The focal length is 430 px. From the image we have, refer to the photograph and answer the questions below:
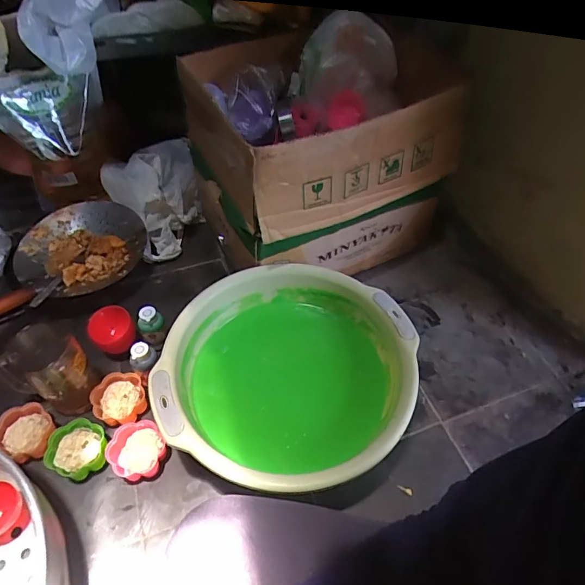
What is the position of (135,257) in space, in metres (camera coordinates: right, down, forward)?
(-0.258, -0.057, 0.700)

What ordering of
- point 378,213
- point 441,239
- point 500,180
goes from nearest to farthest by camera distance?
point 378,213 < point 500,180 < point 441,239

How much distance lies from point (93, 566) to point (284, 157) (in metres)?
0.504

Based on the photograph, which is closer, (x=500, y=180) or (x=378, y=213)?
(x=378, y=213)

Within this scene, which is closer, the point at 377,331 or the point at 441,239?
the point at 377,331

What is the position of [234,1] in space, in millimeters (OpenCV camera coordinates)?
(-94, -466, 685)

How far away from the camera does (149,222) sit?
0.746m

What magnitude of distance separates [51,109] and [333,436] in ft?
2.154

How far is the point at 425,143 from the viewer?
593mm

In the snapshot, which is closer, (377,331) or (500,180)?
(377,331)

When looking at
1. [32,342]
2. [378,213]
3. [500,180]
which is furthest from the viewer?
[500,180]

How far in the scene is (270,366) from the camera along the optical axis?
641mm

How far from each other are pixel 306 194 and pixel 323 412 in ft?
0.974

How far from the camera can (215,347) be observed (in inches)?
23.35

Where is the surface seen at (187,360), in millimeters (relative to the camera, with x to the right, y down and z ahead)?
(-136, 88, 555)

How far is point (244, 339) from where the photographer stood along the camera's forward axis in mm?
626

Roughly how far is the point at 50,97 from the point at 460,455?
0.810 metres

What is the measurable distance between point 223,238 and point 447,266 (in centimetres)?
39.5

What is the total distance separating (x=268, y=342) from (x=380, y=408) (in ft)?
0.620

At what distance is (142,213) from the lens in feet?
2.433

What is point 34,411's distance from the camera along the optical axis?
1.806ft

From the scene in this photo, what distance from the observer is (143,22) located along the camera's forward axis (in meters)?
0.665

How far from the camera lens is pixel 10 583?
45.5cm
